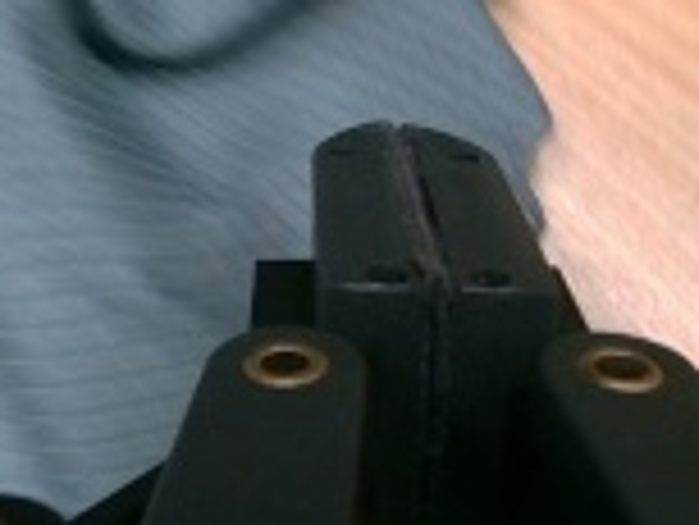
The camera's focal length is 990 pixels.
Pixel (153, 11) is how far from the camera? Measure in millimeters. Roughly 120 millimeters.
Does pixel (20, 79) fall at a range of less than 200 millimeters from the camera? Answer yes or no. yes
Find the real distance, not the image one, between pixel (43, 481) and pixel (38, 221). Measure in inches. About 1.1 inches apart.
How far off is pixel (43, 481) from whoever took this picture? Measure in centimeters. About 10.0 centimeters.
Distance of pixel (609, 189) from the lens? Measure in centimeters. Maybe 13.0 centimeters.
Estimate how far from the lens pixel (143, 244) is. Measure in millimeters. I'd say 109 millimeters.
